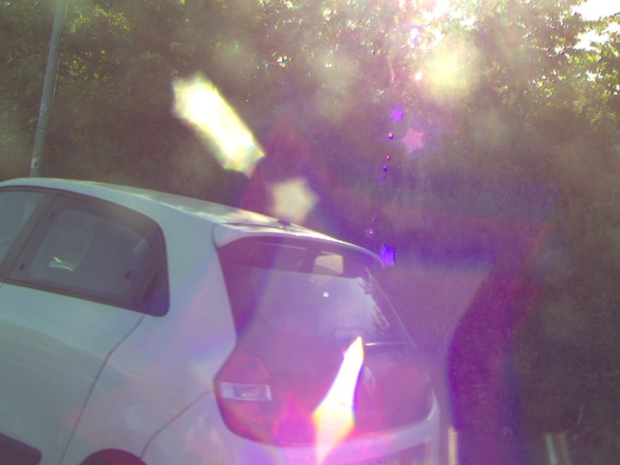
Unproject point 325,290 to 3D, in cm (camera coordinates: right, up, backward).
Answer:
(7, -24, -304)

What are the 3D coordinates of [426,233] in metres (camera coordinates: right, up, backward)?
(1.03, -0.01, -6.10)

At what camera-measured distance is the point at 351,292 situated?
3177 millimetres

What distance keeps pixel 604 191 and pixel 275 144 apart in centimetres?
393

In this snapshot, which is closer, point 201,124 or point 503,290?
point 503,290

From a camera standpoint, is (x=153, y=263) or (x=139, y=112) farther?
(x=139, y=112)

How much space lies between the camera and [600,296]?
517 centimetres

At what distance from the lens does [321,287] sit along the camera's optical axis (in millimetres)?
2997

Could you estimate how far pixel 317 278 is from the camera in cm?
304

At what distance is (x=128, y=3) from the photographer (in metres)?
8.61

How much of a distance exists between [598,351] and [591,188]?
378 cm

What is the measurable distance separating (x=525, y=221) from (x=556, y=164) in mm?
1746

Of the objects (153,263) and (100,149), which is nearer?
(153,263)

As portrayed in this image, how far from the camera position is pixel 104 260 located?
9.68ft

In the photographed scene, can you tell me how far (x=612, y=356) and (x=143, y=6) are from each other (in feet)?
22.0

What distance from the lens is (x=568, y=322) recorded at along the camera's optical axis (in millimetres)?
5220

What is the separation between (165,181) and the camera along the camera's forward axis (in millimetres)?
8283

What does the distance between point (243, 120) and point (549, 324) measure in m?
4.92

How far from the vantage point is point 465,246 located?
593cm

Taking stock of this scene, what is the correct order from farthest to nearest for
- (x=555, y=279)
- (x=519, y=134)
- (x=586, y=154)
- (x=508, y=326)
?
(x=586, y=154)
(x=519, y=134)
(x=508, y=326)
(x=555, y=279)

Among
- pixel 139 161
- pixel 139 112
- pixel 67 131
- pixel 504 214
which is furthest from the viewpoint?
pixel 67 131

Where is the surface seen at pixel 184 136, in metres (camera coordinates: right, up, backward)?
(-1.59, 1.19, -9.18)

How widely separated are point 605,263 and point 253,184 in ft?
13.3
